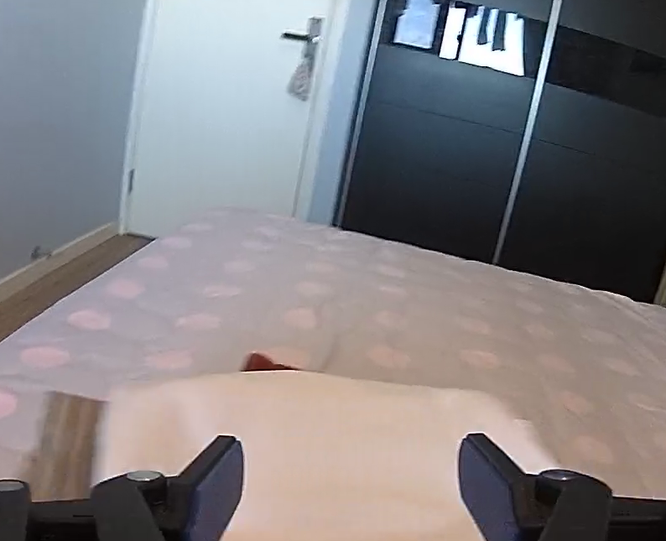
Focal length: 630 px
(1) Give the 3D distance separating the polka-dot bedspread at [436, 317] and the surface at [37, 102]. Tell me briefly.
Solution: The distance is about 5.2ft.
(2) Using depth, how far is the surface at [346, 248] from the surface at [354, 174]? Tell me briefly.
Solution: approx 3.7ft
(3) What's the difference between how far the surface at [354, 174] is and how far the surface at [346, 248] is from the camera? Tell me briefly.
Solution: 3.5ft behind.
(4) How far into the scene is the polka-dot bedspread at [436, 317], counting from the camera? Tell me briefly.
Solution: About 4.2ft from the camera.
(5) Is the surface at [562, 516] nearer than 0.1ft to the camera or not?
Solution: nope
(6) quick q: the surface at [37, 102] under 3ft from the cam?
Solution: nope
(7) Let me know the depth of the surface at [5, 42]. Tell me briefly.
Solution: Roughly 5.6ft.
(8) Compute the depth of the surface at [564, 121] in camera coordinates. Tell me briefly.
Solution: 8.1ft or so.
